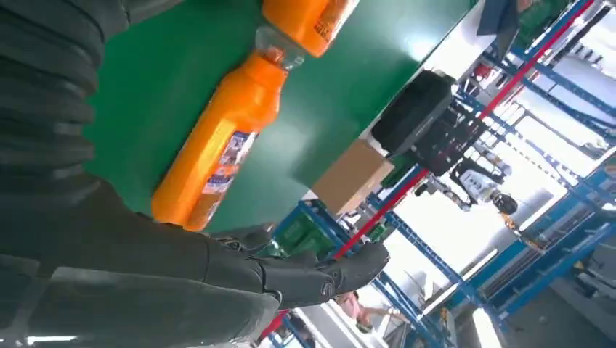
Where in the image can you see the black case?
(418, 113)

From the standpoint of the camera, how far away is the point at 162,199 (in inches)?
16.30

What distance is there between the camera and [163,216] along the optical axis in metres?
0.419

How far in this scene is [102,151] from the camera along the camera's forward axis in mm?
313
